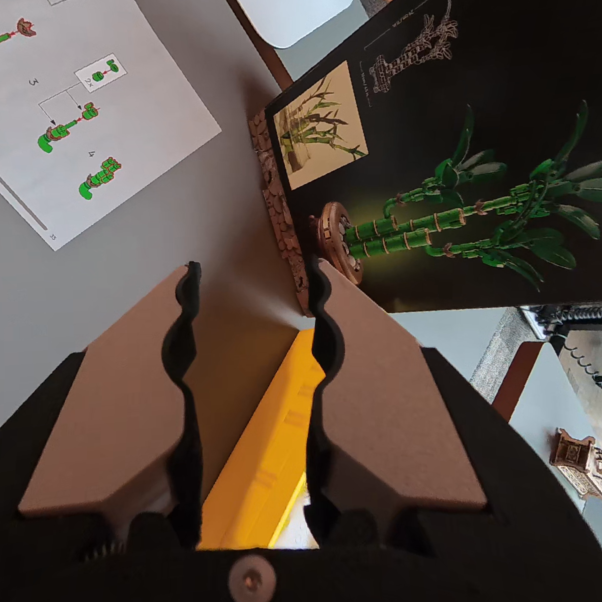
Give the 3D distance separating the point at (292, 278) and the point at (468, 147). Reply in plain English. Going straight from the point at (292, 278) to the point at (468, 147) covers 19.2 centimetres.
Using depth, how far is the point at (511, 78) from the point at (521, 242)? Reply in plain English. distance from the point at (511, 78) to the point at (521, 242) is roughly 8.3 centimetres
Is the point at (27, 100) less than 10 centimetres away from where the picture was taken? nope
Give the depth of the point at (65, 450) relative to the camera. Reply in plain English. From the viewpoint of this photo, the point at (65, 450) is 6.7 centimetres away.
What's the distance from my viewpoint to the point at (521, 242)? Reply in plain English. Looking through the camera, the point at (521, 242) is about 23.5 centimetres away.
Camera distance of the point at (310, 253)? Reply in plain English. By my estimate, the point at (310, 253) is 35.6 centimetres from the camera.
